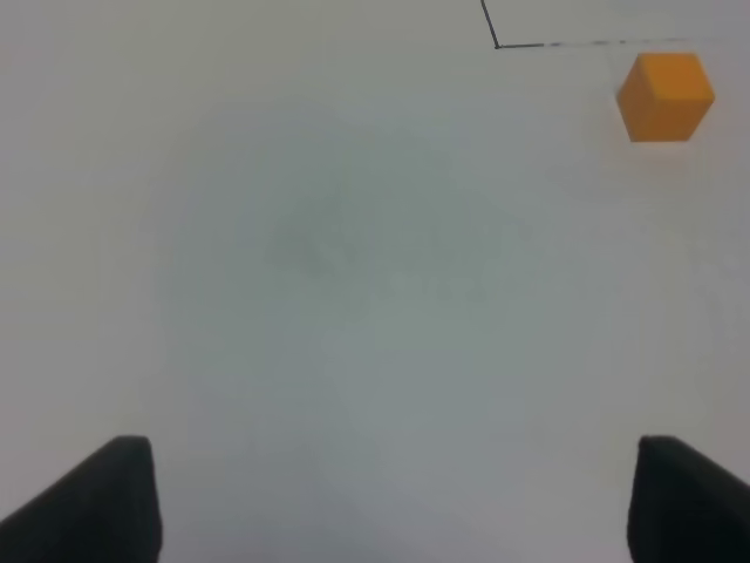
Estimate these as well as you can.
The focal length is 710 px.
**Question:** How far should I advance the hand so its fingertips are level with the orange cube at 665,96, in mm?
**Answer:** 343 mm

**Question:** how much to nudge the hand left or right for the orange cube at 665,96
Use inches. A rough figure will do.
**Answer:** Right: 7 in

